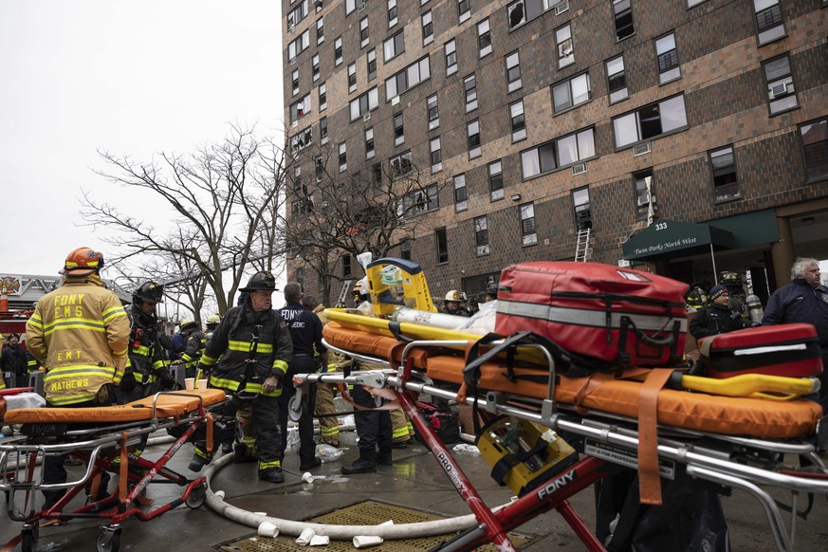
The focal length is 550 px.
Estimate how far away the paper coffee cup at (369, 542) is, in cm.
369.1
